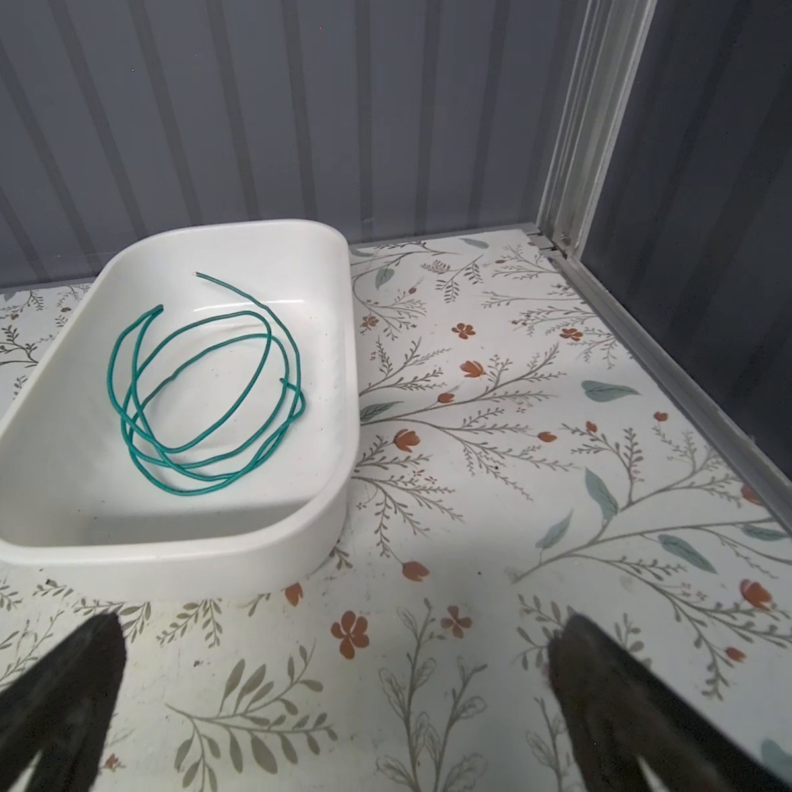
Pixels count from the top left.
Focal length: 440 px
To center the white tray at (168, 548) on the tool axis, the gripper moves 2.2 in left and 1.1 in down.
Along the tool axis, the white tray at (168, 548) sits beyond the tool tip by 2.0 in.
